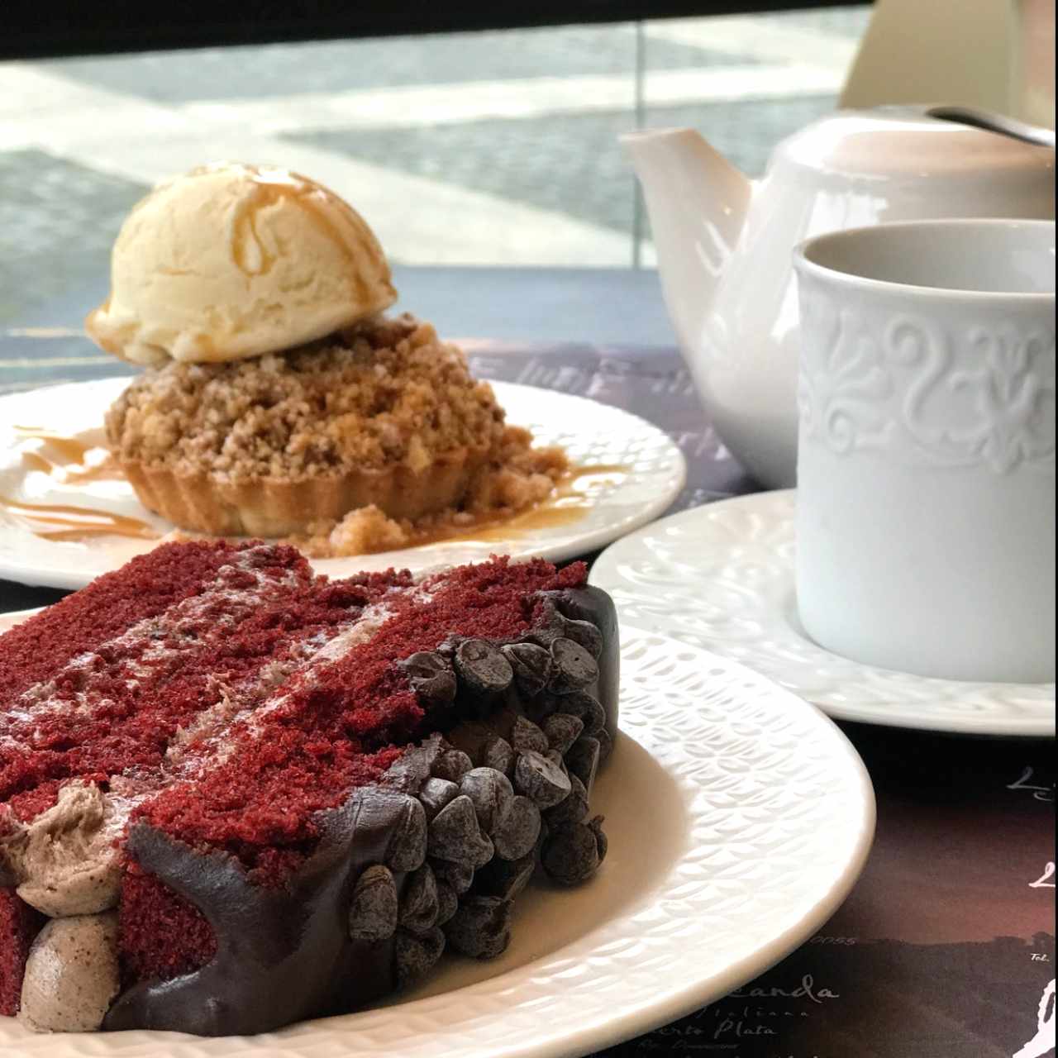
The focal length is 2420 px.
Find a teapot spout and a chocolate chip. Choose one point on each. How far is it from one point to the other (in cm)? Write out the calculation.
Teapot spout: at (688, 216), depth ≈ 52.9 cm
Chocolate chip: at (374, 906), depth ≈ 33.3 cm
Gap in the image plane ≈ 13.3 cm
Depth gap = 52.9 - 33.3 = 19.6 cm
Straight-line distance = √(gap in the image plane² + depth gap²) = √(13.3² + 19.6²) = 23.7 cm
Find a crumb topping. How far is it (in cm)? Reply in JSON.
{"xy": [312, 410], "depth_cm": 50.8}
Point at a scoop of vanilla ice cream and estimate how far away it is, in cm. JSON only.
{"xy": [237, 268], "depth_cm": 50.8}
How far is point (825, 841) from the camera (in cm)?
35.0
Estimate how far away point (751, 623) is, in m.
0.425
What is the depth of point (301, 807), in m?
0.335
